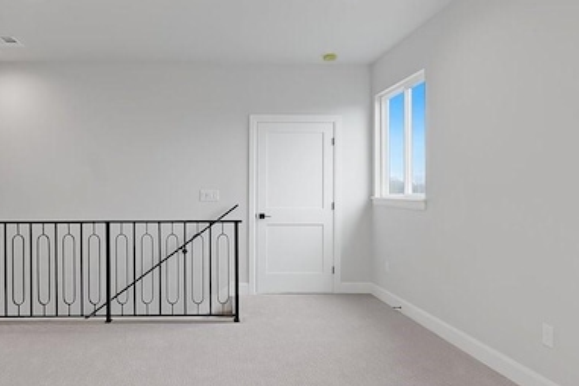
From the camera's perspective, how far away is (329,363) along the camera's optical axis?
11.5ft

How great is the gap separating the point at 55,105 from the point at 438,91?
3.95 meters

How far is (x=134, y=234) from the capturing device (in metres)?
5.20

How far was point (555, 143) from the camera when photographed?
2964 millimetres

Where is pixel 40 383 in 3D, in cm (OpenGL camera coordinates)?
(-154, -118, -291)

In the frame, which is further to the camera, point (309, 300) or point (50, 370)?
point (309, 300)

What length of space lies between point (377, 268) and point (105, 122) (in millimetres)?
3469

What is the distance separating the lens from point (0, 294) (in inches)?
208

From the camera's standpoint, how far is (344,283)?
5906 mm

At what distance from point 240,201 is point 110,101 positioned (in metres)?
1.87

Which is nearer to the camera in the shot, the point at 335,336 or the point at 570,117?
the point at 570,117

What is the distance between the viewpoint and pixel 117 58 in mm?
5234

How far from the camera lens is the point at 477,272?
3705mm

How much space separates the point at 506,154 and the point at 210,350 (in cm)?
244

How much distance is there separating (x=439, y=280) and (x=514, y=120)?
1517mm

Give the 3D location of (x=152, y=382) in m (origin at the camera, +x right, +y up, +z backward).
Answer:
(-0.86, -1.18, -3.03)

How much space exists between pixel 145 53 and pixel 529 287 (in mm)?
4039

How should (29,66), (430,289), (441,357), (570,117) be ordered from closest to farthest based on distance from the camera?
(570,117) → (441,357) → (430,289) → (29,66)

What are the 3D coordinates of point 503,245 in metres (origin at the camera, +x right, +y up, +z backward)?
(1.34, -0.33, -3.42)

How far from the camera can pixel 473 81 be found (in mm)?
3784

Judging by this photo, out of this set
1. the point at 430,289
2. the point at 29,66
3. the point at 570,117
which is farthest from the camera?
the point at 29,66

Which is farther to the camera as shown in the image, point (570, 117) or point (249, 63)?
point (249, 63)

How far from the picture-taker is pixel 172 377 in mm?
3120
